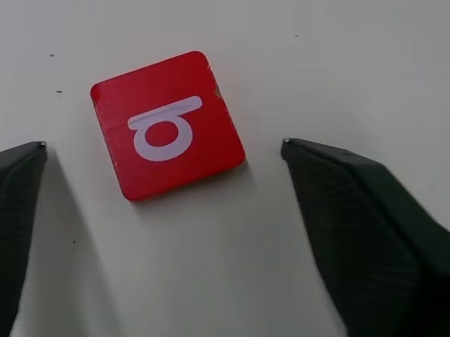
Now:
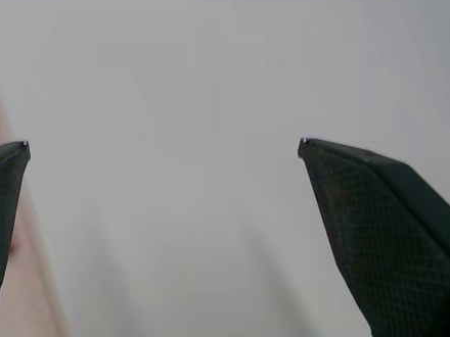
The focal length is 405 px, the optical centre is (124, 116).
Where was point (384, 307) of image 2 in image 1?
on the gripper
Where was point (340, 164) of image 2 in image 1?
on the gripper
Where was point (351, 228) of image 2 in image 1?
on the gripper
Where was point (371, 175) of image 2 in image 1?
on the gripper
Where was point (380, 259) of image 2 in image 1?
on the gripper
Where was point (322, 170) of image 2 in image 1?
on the gripper
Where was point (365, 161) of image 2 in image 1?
on the gripper
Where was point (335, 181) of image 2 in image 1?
on the gripper
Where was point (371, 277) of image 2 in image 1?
on the gripper
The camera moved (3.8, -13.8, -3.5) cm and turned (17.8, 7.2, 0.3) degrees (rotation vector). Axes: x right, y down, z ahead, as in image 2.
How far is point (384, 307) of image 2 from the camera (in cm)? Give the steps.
Match in image 1: it moves with the camera, so can't triangulate
Estimated depth ≈ 7.0 cm
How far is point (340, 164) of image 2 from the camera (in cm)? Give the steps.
Match in image 1: it moves with the camera, so can't triangulate
Estimated depth ≈ 8.5 cm
